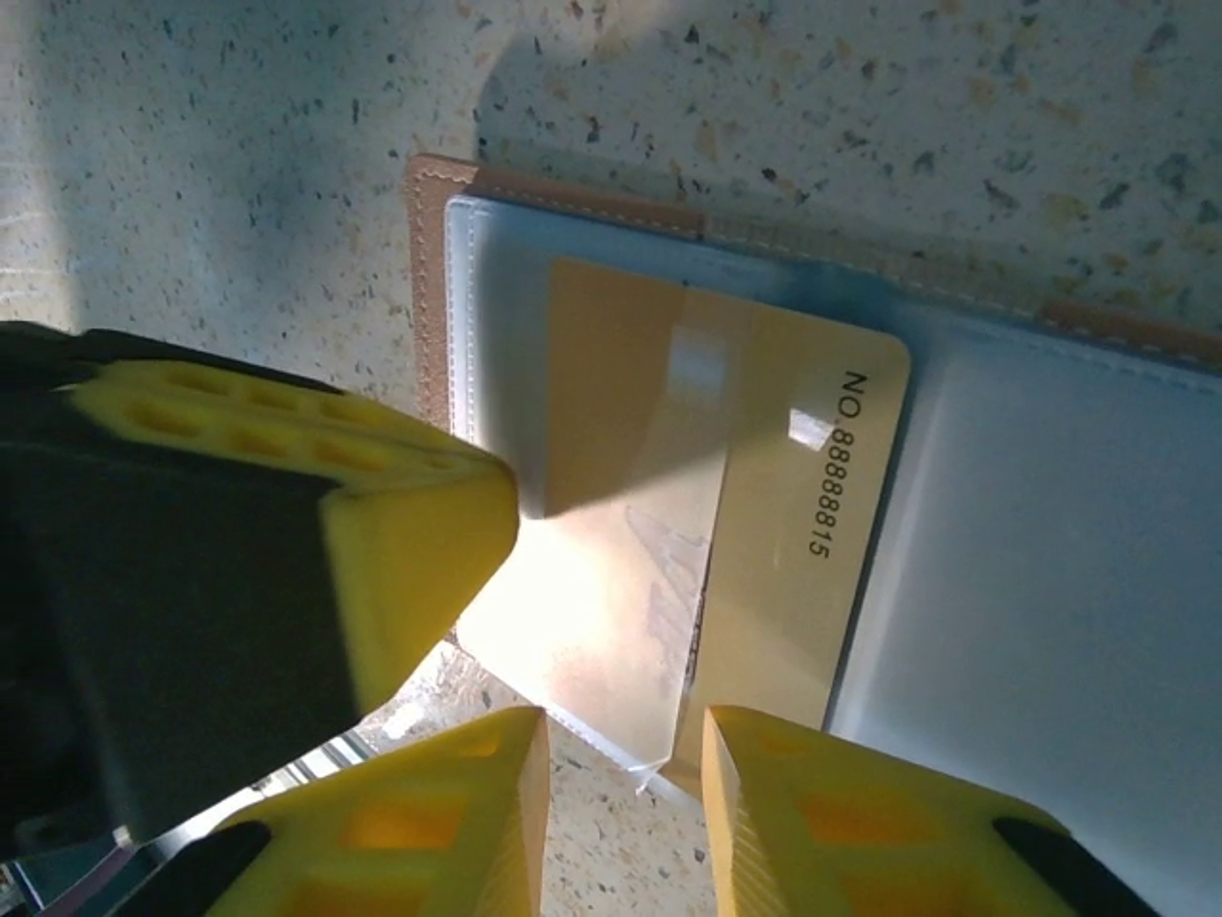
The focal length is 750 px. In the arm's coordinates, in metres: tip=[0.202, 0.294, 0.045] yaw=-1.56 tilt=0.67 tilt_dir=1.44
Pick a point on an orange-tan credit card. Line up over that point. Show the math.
Orange-tan credit card: pixel (774, 518)
Going straight down, the gripper lands at: (751, 629)
Offset right in the picture ≈ 0.003 m
Offset up in the picture ≈ 0.020 m
Picture right, in the arm's axes = (cos(yaw), sin(yaw)) = (cos(-1.56), sin(-1.56)) = (0.011, -1.000)
Picture up, in the arm's axes = (-sin(yaw), cos(yaw)) = (1.000, 0.011)
Move = offset right × picture right + offset up × picture up = 0.003 × (0.011, -1.000) + 0.020 × (1.000, 0.011) = (0.020, -0.003) m
New position = tip + move = (0.202, 0.294) + (0.020, -0.003) = (0.222, 0.291) m
Length of the move = √(0.020² + (-0.003)²) = 0.02022 m
Lined up already (within 0.02 m)? 0.02022 ≥ 0.02, so no
